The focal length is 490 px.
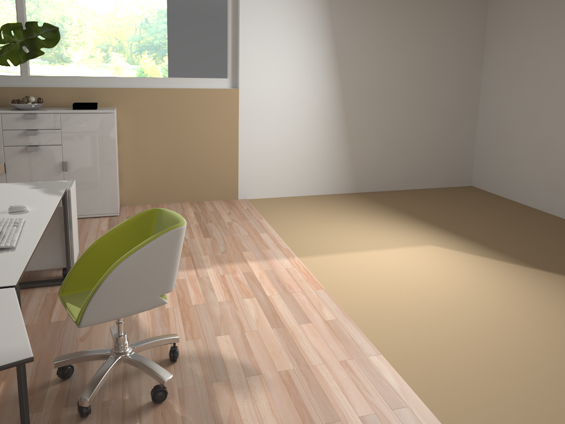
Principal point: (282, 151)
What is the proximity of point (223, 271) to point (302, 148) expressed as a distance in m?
2.47

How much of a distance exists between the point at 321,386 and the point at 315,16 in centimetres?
426

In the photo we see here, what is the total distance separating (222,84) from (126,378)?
3.67m

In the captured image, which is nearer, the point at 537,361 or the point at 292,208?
the point at 537,361

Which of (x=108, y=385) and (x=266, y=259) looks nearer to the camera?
(x=108, y=385)

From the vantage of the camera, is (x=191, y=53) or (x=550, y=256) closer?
(x=550, y=256)

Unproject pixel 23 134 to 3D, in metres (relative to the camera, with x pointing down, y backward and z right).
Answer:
(-0.17, -4.63, -2.47)

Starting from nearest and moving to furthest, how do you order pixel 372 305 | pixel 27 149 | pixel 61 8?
1. pixel 372 305
2. pixel 27 149
3. pixel 61 8

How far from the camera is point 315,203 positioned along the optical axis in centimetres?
567

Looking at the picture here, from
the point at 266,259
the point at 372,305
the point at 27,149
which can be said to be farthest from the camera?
the point at 27,149

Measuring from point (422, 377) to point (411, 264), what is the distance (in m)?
1.51

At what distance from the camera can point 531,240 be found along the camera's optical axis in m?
4.58

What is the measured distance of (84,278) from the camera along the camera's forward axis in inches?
94.3

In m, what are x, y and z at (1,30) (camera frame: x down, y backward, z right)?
(-1.17, -4.67, -2.70)

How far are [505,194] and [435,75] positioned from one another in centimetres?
174

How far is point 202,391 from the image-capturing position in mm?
2351

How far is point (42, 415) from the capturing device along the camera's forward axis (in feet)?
7.11

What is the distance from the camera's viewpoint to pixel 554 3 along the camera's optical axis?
5332 millimetres

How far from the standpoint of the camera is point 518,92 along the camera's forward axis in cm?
586

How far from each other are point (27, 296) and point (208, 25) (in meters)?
3.35

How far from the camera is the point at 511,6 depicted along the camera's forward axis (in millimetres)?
5936

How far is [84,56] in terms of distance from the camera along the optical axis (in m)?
5.11

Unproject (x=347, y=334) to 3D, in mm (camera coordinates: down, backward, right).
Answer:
(1083, -2886, 385)
